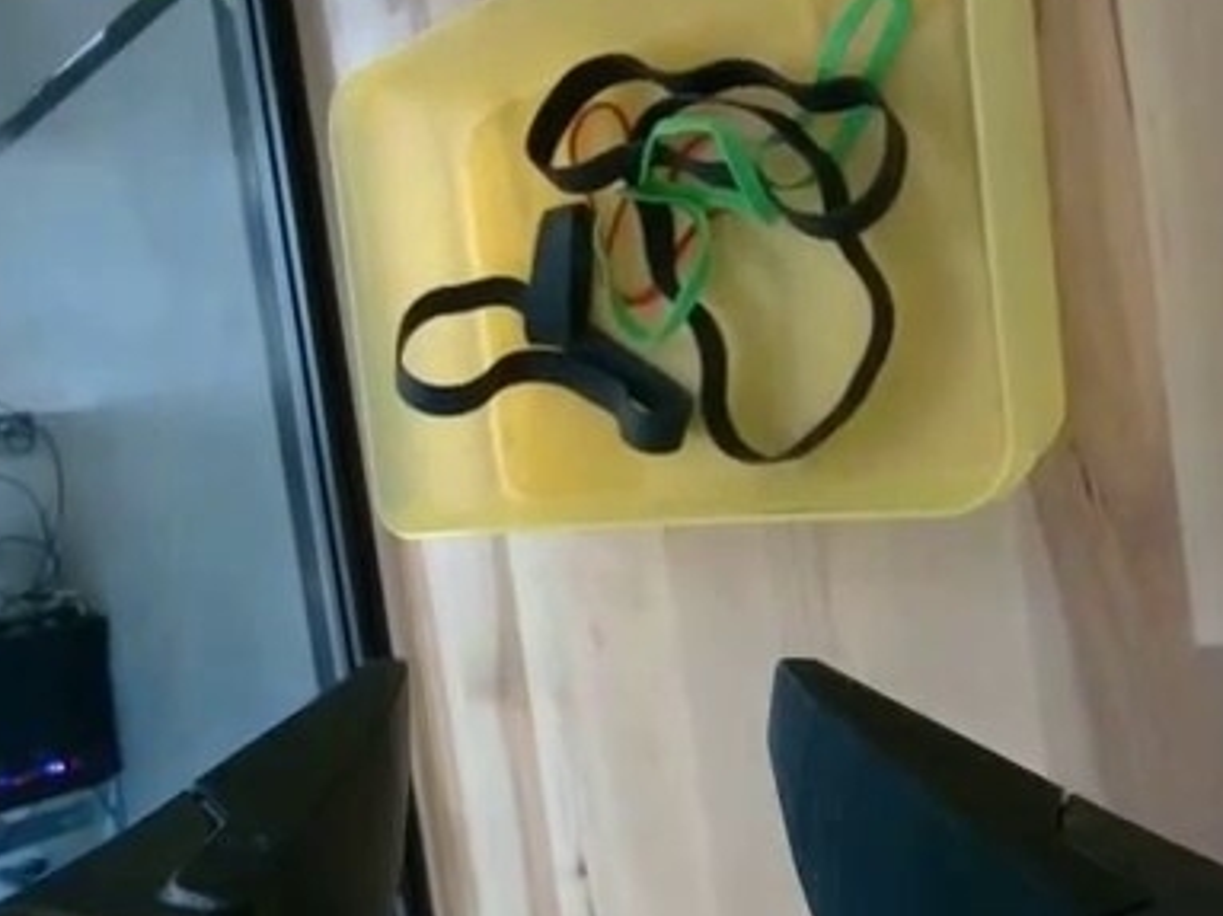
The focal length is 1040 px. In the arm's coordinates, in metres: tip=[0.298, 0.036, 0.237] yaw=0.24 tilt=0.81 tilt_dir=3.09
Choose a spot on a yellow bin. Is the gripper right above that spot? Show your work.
Yellow bin: pixel (515, 467)
Where the gripper would land: (1202, 512)
Gap right in the image ≈ -0.262 m
Gap up in the image ≈ -0.001 m
Image right, in the arm's axes = (cos(yaw), sin(yaw)) = (cos(0.24), sin(0.24)) = (0.971, 0.238)
Image up, in the arm's axes = (-sin(yaw), cos(yaw)) = (-0.238, 0.971)
Move = gap right · image right + gap up · image up = -0.262 · (0.971, 0.238) + (-0.001) · (-0.238, 0.971) = (-0.254, -0.063) m
Goal = tip + move = (0.298, 0.036) + (-0.254, -0.063) = (0.044, -0.027) m
Distance to move = √((-0.254)² + (-0.063)²) = 0.262 m
Lined up (within 0.02 m)? 0.262 ≥ 0.02, so no
